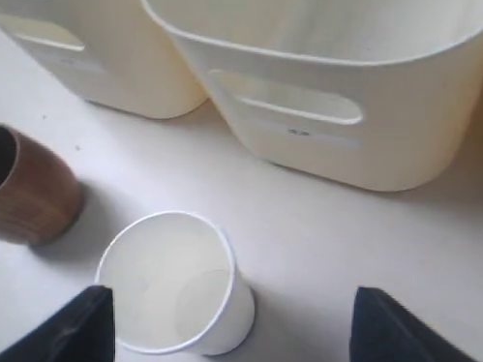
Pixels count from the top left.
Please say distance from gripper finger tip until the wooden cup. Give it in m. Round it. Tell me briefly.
About 0.23m.
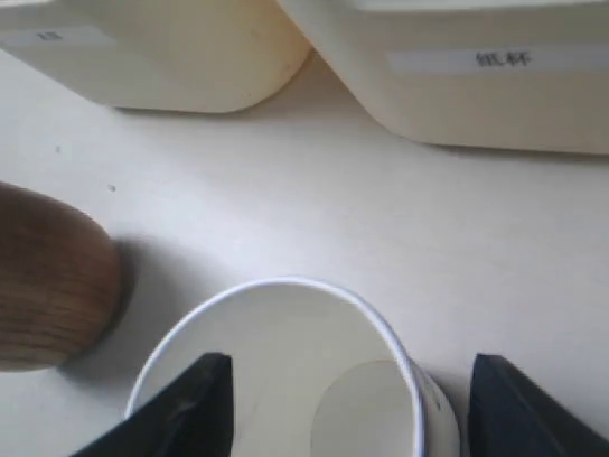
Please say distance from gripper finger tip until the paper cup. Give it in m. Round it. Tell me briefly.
About 0.09m.
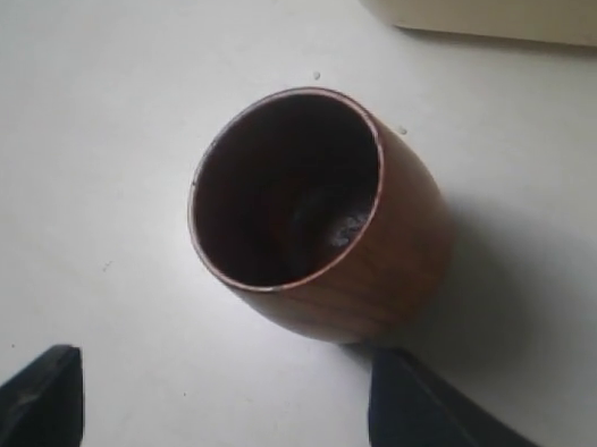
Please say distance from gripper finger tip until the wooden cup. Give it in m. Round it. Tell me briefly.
About 0.12m.
